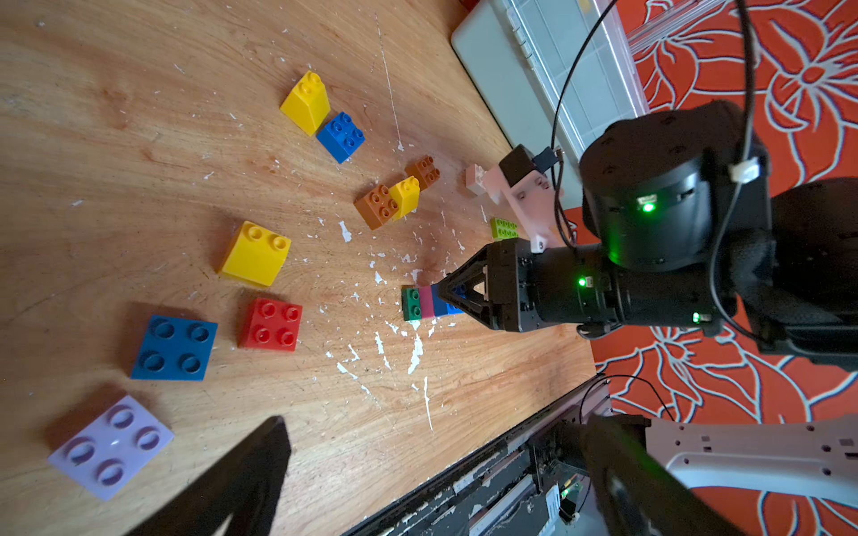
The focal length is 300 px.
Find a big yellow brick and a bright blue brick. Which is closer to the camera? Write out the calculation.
Big yellow brick: pixel (255, 255), depth ≈ 20.2 cm
Bright blue brick: pixel (341, 137), depth ≈ 28.2 cm
Comparison: 20.2 < 28.2
Answer: big yellow brick
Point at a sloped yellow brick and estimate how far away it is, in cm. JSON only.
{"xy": [306, 102], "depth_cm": 25.2}
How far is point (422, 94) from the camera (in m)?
0.421
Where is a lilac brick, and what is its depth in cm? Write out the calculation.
Pixel: (108, 445)
Endpoints: (89, 424), (136, 473)
Apparent size = √((136 − 89)² + (473 − 424)²) = 68 px
Actual size ≈ 3.1 cm
Depth = focal length × actual size ÷ apparent size = 300 × 3.1 ÷ 68 = 13.7 cm
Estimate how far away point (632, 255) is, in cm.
16.4
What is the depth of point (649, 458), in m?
0.072
